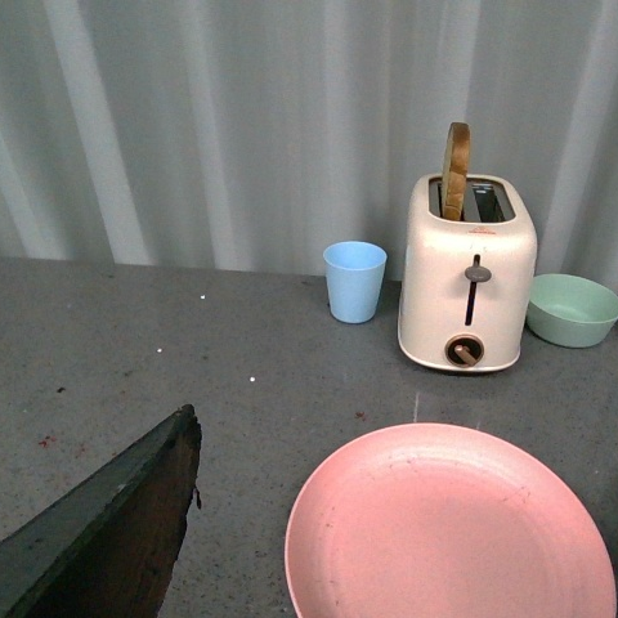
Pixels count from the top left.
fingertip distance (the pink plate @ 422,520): 33.4 centimetres
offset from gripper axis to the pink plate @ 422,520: 3.8 centimetres right, then 27.1 centimetres down
